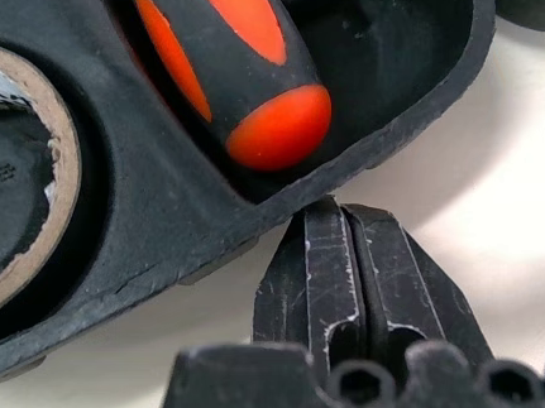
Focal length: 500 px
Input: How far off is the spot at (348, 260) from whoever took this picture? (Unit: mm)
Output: Approximately 72 millimeters.
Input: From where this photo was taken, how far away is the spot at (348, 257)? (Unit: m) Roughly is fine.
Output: The camera is 0.07 meters from the spot at (348, 257).
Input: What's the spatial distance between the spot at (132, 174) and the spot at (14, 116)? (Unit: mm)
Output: It's about 37 millimeters.
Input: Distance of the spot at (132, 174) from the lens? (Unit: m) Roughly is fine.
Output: The depth is 0.10 meters.
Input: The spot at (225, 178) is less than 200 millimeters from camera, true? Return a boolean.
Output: True
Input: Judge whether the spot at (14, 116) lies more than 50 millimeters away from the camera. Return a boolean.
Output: True
